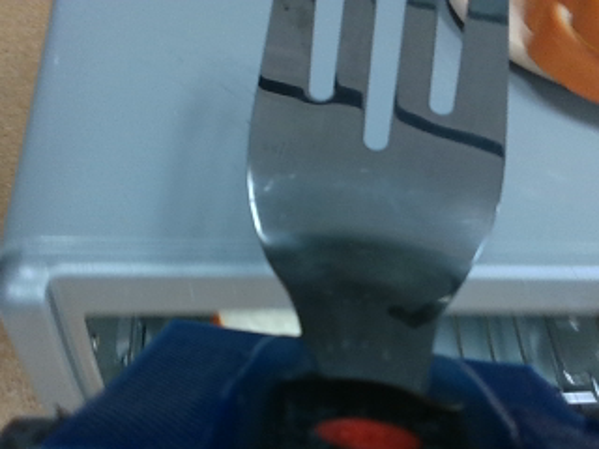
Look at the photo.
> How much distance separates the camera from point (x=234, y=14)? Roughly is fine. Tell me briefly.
The depth is 0.26m.
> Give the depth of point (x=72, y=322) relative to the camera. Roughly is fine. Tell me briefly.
Close to 0.21m.
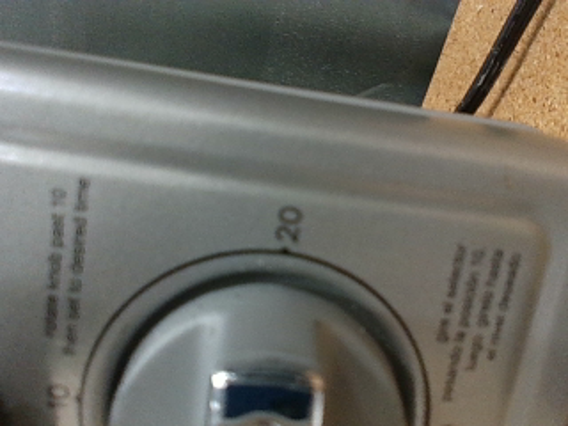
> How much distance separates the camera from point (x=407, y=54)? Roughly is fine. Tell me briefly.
The depth is 0.32m.
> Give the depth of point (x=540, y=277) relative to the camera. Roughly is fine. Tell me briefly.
Close to 0.07m.
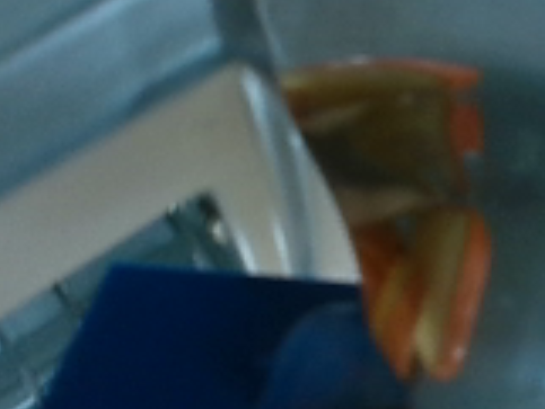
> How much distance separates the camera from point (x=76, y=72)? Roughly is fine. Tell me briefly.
The depth is 0.09m.
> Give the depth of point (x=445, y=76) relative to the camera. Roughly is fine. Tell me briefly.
Close to 0.08m.
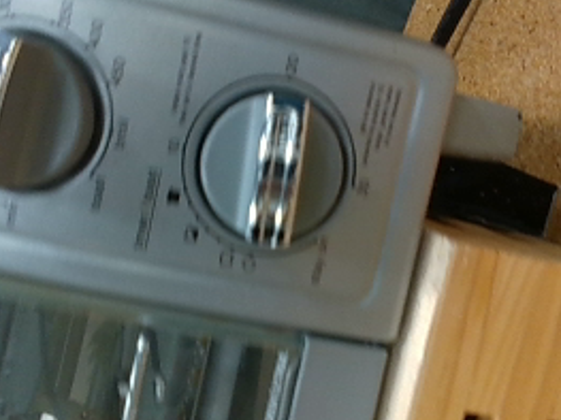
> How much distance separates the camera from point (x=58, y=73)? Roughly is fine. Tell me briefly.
The depth is 0.15m.
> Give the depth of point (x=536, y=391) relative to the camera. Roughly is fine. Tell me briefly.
Close to 0.18m.
